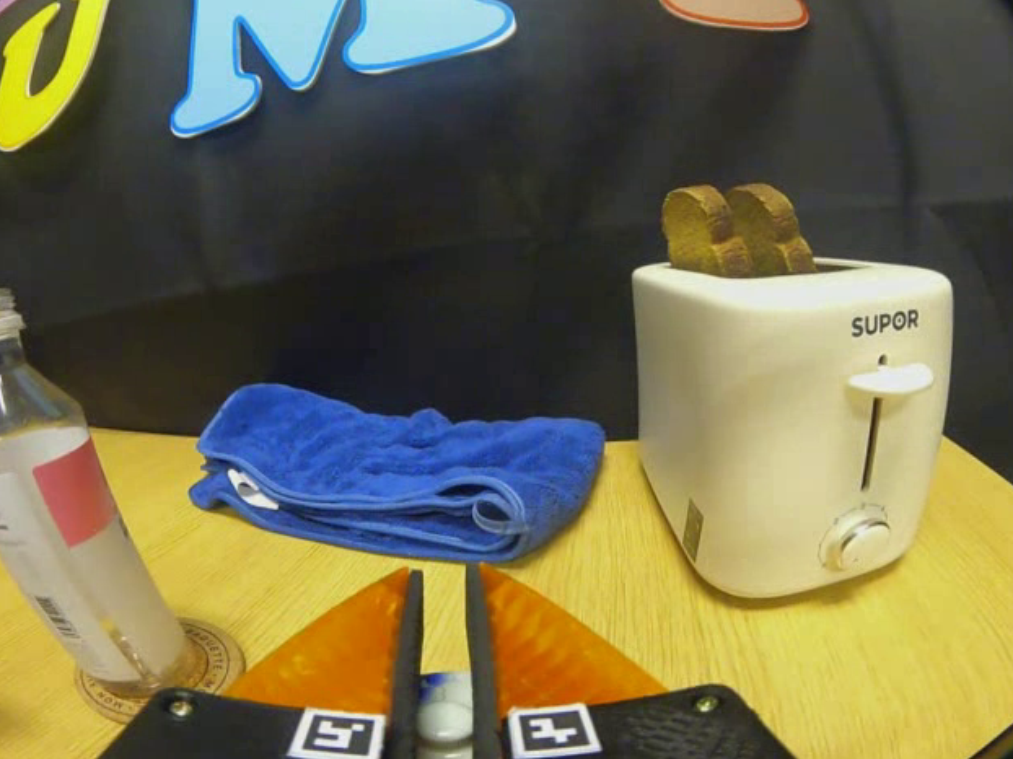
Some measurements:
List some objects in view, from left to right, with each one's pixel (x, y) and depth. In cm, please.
1. round brown coaster: [215, 660]; 17.8 cm
2. blue towel: [292, 461]; 39.1 cm
3. brown toast slice: [697, 223]; 24.0 cm
4. brown toast slice: [764, 219]; 22.5 cm
5. white toaster: [790, 427]; 15.5 cm

